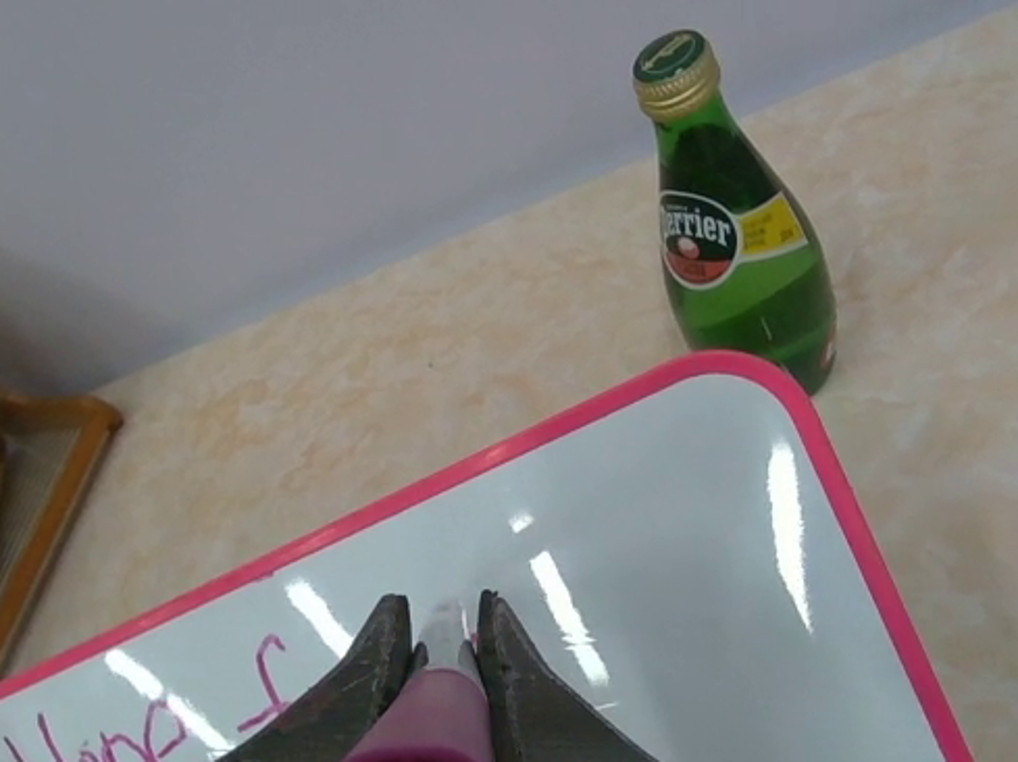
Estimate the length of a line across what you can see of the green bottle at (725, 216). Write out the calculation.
Actual size: about 5.3 cm
Edges: (660, 235), (794, 198)
Size in the image = sqrt((794 - 660)^2 + (235 - 198)^2) = 139 px
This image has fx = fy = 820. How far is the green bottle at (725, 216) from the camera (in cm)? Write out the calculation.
Distance from the camera = focal length * actual size / size in the image = 820 * 5.3 / 139 = 31.3 cm
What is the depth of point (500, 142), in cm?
55.3
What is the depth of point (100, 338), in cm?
73.2
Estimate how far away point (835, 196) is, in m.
0.450
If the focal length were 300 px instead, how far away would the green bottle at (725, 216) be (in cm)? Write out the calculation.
Distance from the camera = focal length * actual size / size in the image = 300 * 5.3 / 139 = 11.4 cm
